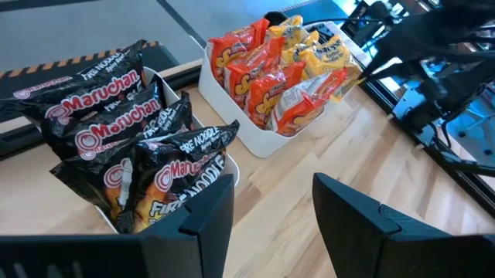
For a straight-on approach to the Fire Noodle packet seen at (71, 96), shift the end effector 6.9 in to the left and 0.7 in up.
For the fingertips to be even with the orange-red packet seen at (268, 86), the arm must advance 10.7 in.
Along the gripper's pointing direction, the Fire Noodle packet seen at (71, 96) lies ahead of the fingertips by 5.1 in.
